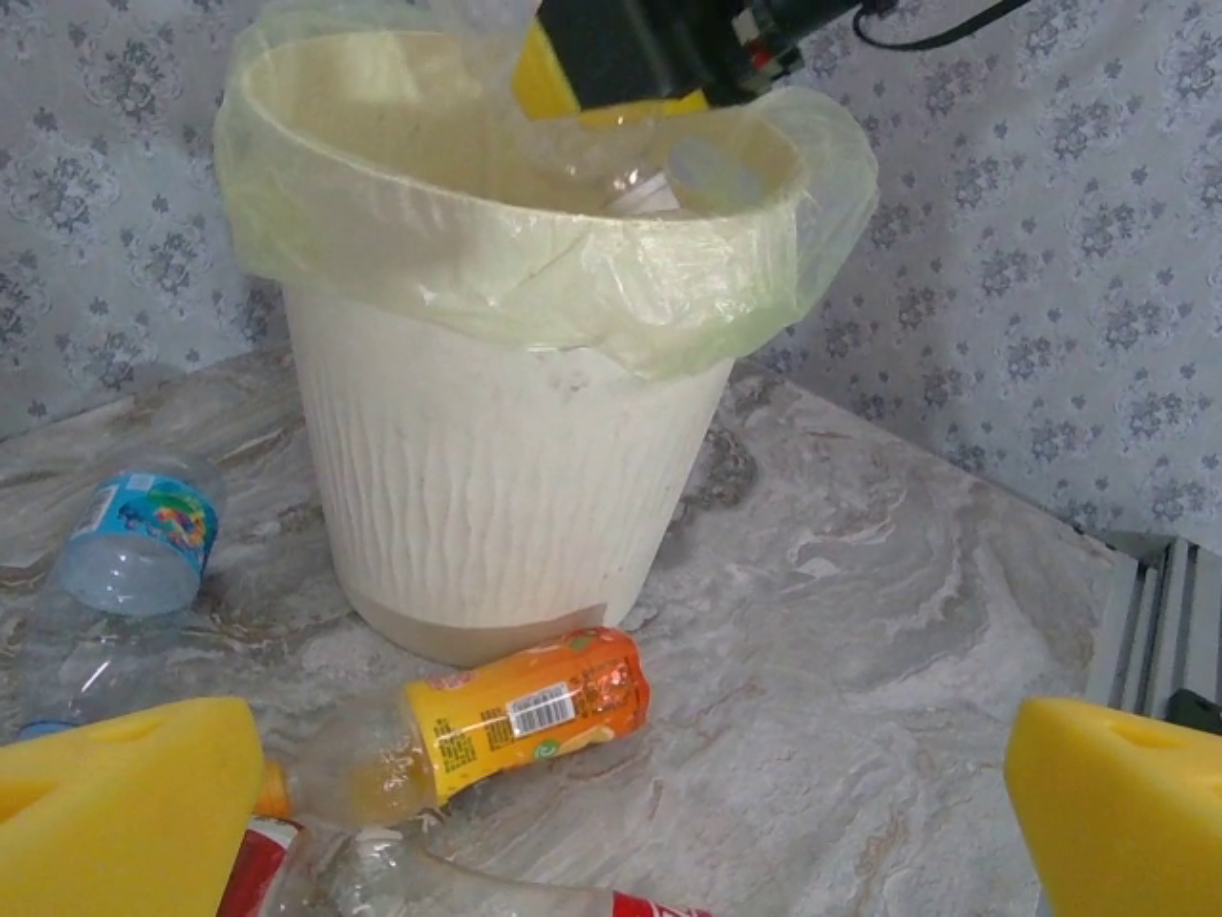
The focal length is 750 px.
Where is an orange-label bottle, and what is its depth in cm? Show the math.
Position in the image: (562, 696)
Endpoints: (424, 744), (643, 676)
Size in pixels = sqrt((643 - 424)^2 + (744 - 676)^2) = 229 px
Actual size ≈ 11.8 cm
Distance from the camera = focal length * actual size / size in pixels = 750 * 11.8 / 229 = 38.6 cm
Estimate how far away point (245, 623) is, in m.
0.452
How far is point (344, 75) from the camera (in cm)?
39.9
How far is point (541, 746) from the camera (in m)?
0.383
